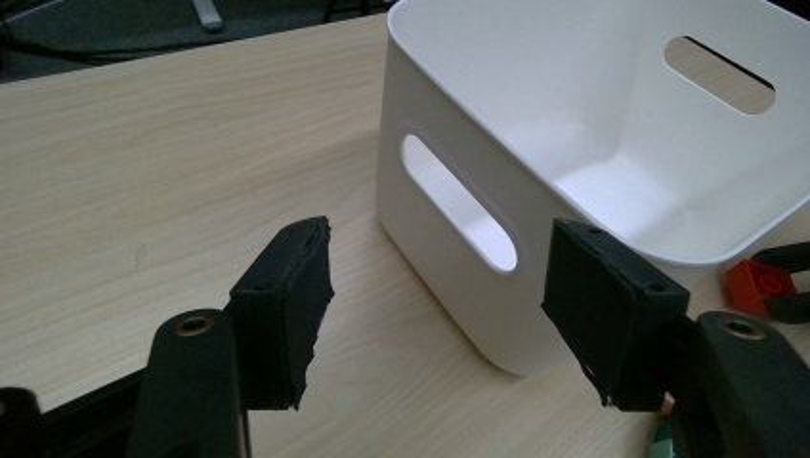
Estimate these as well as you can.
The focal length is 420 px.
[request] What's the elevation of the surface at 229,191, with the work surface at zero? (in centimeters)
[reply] 0.0 centimetres
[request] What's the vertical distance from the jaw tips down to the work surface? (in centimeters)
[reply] 15.1 centimetres
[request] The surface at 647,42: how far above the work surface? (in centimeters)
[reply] 9.6 centimetres
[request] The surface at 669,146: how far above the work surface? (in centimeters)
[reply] 4.0 centimetres
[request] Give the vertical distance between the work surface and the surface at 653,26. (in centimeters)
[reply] 10.7 centimetres
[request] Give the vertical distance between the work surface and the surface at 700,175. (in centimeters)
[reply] 3.7 centimetres
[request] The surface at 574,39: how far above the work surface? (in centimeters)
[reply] 9.3 centimetres
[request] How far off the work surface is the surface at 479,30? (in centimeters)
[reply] 11.9 centimetres
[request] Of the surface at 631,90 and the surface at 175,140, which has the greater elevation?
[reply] the surface at 631,90
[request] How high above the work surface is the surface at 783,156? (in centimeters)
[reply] 8.3 centimetres
